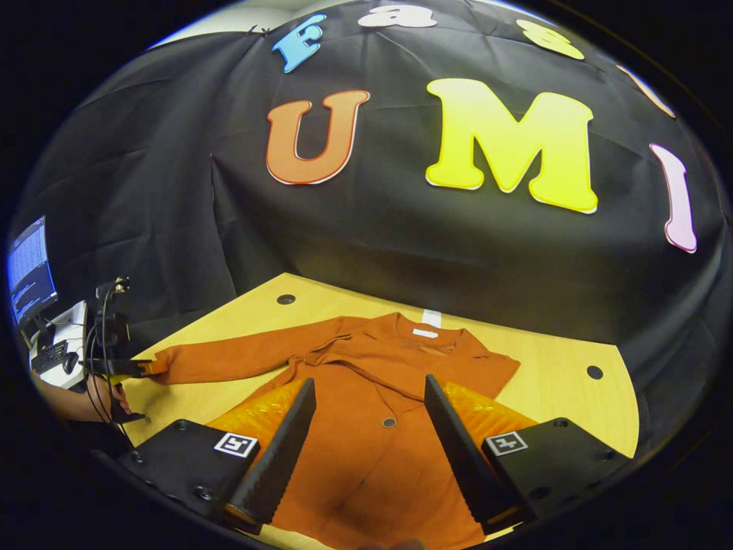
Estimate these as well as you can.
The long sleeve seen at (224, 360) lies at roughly 0.42 meters from the camera.
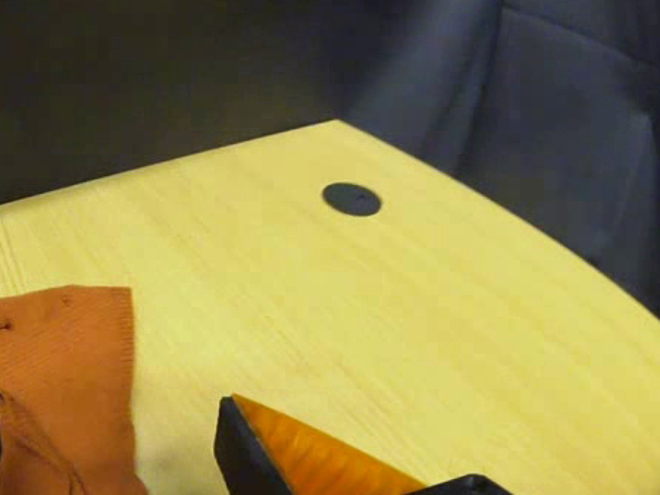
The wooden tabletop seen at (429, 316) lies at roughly 0.30 meters from the camera.
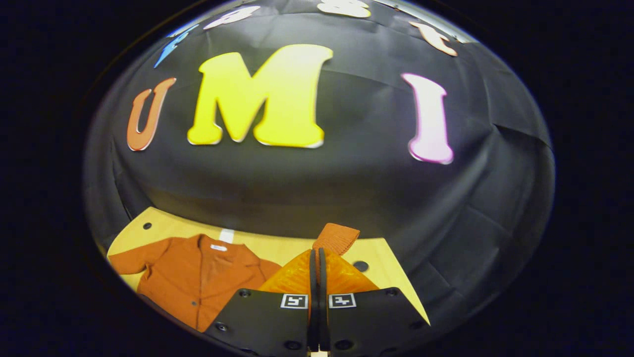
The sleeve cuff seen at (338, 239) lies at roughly 0.15 meters from the camera.
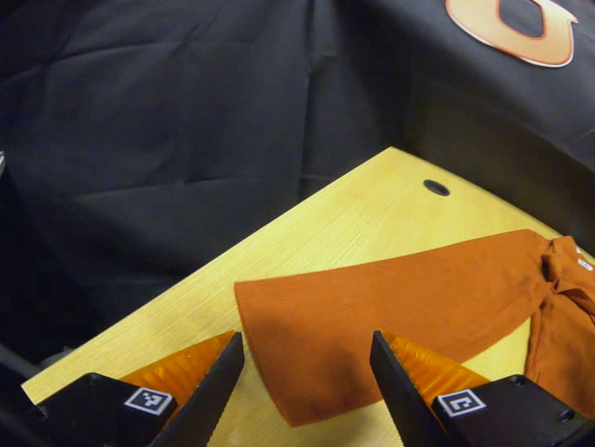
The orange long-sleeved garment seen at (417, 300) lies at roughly 0.22 meters from the camera.
